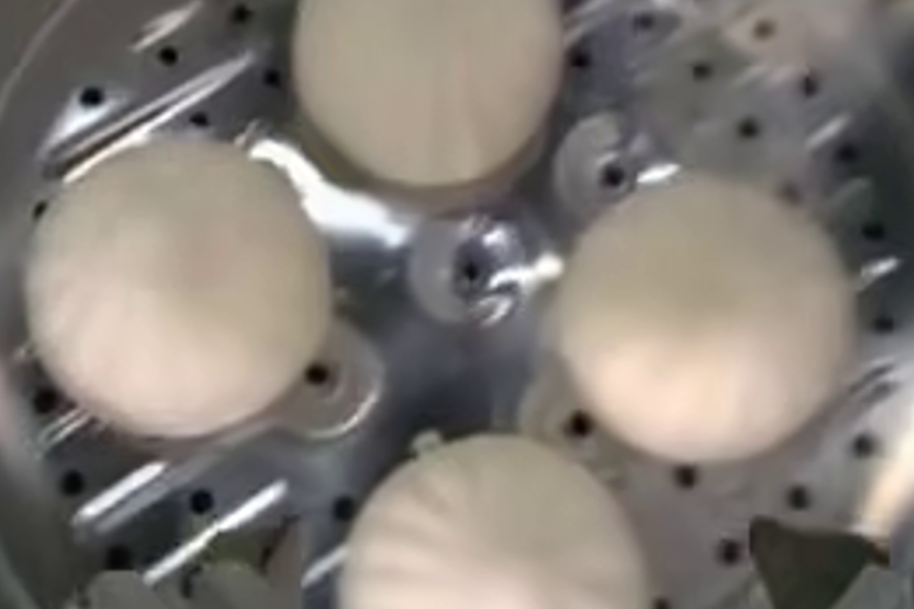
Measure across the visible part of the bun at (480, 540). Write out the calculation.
Physical size ~ 6.9 cm
Edges: (348, 540), (639, 540)
Size in pixels = 639 - 348 = 291 px
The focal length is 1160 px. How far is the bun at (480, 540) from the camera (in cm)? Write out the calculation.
Depth = focal length * physical size / size in pixels = 1160 * 6.9 / 291 = 27.5 cm
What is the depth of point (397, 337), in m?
0.316
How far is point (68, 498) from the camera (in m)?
0.297
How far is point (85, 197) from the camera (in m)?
0.278
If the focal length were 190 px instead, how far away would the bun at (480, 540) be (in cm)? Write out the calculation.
Depth = focal length * physical size / size in pixels = 190 * 6.9 / 291 = 4.5 cm
